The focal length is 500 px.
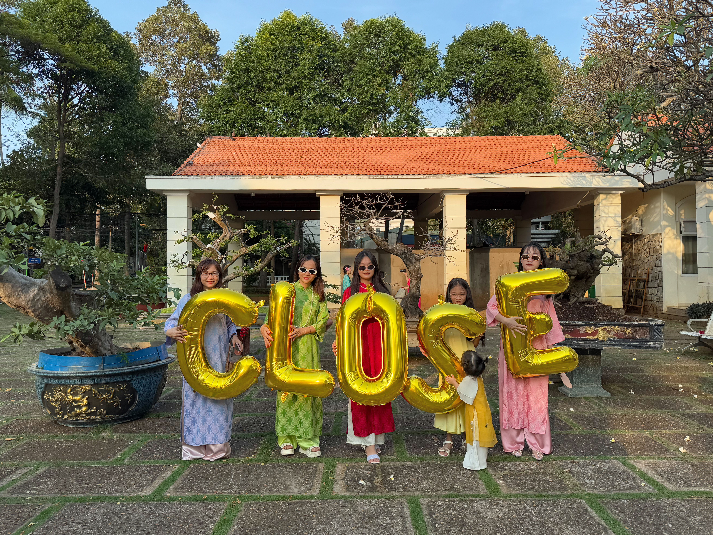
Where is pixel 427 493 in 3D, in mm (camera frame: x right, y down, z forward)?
(428, 1360, 3037)

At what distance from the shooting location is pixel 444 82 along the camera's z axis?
2352 centimetres

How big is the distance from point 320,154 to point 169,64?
17676 mm

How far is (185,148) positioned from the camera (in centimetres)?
2437

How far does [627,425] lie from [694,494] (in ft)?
4.45

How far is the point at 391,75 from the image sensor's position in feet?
77.9

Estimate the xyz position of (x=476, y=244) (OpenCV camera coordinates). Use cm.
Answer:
(516, -101, 2162)

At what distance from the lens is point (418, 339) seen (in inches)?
139

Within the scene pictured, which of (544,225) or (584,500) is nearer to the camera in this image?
(584,500)

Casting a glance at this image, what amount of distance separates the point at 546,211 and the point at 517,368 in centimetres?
1297

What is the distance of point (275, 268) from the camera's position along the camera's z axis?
25985 millimetres

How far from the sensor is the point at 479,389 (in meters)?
3.51

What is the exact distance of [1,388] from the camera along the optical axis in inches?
231

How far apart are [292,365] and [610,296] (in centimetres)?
1123

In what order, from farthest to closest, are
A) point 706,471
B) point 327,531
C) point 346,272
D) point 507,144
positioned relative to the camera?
point 507,144 → point 346,272 → point 706,471 → point 327,531

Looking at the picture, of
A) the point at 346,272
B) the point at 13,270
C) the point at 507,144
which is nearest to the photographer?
the point at 13,270

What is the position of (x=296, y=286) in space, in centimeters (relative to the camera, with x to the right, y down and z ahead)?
(-45, 14, 378)

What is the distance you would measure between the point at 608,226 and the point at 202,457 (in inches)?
470

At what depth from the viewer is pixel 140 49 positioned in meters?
27.4

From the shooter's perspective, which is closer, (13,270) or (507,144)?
(13,270)

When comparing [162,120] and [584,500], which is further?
[162,120]

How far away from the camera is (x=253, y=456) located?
3.69 meters

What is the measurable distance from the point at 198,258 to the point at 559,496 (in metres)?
7.92
